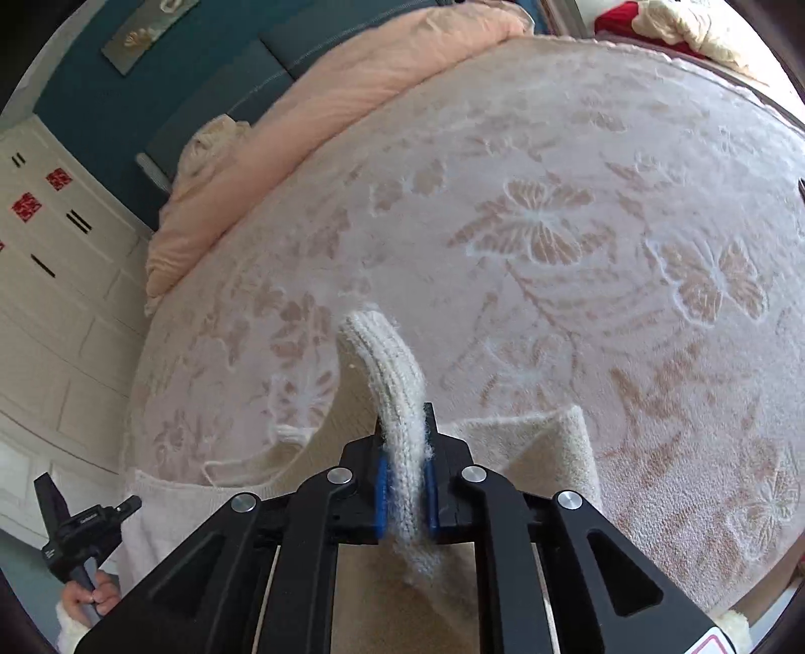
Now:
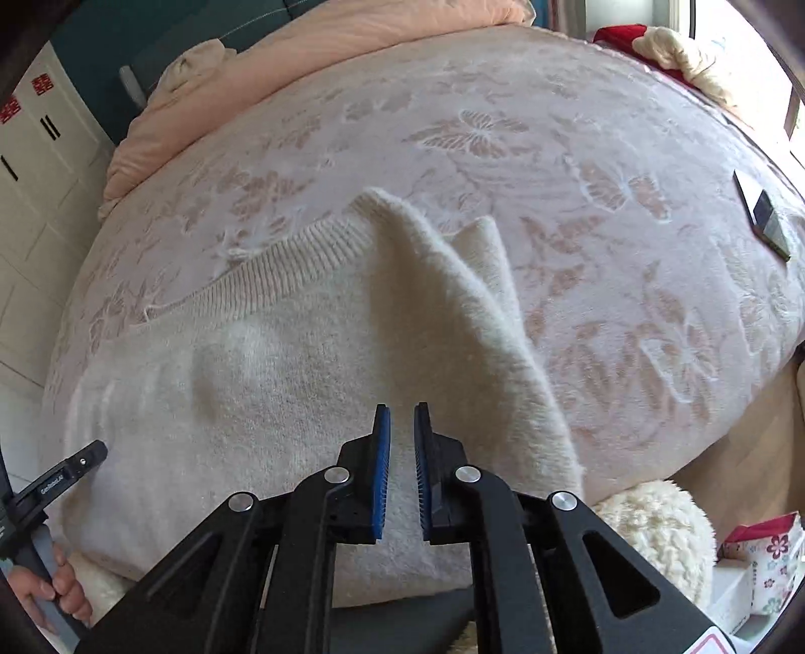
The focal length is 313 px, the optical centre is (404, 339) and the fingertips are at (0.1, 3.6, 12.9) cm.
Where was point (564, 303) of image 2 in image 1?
[655, 494]
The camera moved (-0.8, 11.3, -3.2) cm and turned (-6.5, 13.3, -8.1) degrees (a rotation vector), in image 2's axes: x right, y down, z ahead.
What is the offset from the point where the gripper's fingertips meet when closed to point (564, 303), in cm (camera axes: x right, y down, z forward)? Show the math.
Same point in image 1: (655, 494)
Lens distortion: too large to triangulate
Depth by eye ≈ 18.5 cm
Right of the camera ≈ 10.4 cm
Down from the camera ≈ -2.4 cm
From the fingertips = (right, down, depth) - fingertips = (10.4, -2.4, 18.5) - (0.1, 3.6, 12.9) = (10.3, -6.0, 5.6) cm
Between the fingers? no
